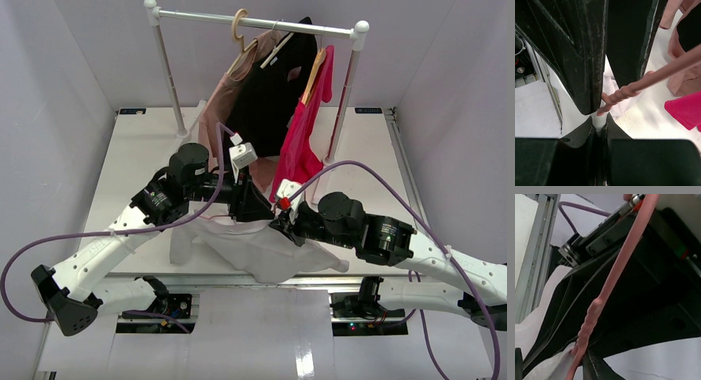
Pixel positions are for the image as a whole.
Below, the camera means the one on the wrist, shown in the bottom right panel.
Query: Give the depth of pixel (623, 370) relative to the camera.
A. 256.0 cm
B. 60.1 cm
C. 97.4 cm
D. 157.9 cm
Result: B. 60.1 cm
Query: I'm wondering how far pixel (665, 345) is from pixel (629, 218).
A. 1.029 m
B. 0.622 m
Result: B. 0.622 m
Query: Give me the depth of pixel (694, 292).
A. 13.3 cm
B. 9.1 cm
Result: A. 13.3 cm
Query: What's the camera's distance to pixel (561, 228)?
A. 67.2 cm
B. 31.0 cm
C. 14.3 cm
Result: A. 67.2 cm
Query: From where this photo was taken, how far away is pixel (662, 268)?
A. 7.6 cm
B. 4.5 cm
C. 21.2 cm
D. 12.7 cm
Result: D. 12.7 cm
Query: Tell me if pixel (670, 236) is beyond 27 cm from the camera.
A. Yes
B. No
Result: B. No
